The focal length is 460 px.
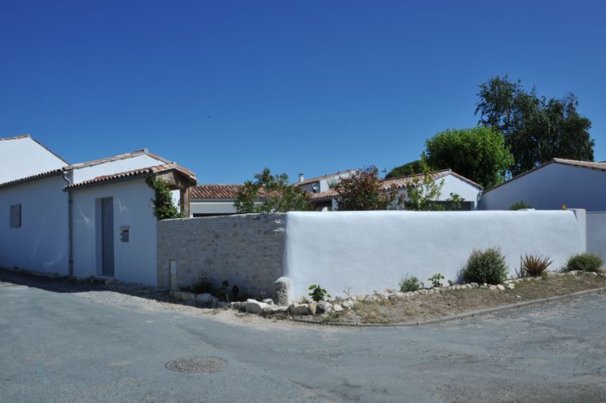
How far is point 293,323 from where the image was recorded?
9.20 metres

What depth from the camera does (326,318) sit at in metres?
9.28

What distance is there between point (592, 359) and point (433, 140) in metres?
29.7

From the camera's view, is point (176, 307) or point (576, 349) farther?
point (176, 307)

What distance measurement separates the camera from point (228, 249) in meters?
11.5

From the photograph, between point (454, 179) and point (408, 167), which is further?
point (408, 167)

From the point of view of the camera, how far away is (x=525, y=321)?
9292mm

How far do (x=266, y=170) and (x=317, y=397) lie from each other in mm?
9632

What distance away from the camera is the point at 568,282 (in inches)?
524

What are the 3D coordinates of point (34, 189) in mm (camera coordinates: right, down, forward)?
(-11363, -520, 19510)

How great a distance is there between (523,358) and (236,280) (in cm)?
671

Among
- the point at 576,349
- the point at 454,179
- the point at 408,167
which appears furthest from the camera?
the point at 408,167

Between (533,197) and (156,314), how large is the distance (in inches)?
805

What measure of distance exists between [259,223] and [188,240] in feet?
9.05

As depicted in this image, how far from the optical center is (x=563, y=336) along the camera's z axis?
25.9 feet

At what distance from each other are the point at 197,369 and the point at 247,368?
0.65 meters

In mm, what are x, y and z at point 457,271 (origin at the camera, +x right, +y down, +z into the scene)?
(4236, 1917, 12547)

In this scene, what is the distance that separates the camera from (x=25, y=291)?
13973 millimetres

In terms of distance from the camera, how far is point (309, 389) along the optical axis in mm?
5386

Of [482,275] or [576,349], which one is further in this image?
[482,275]

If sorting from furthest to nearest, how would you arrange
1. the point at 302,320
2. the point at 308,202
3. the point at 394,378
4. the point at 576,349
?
the point at 308,202 → the point at 302,320 → the point at 576,349 → the point at 394,378

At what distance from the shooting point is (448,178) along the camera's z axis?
2555 centimetres

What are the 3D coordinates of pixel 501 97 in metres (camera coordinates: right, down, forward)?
(17.68, -9.28, 40.66)
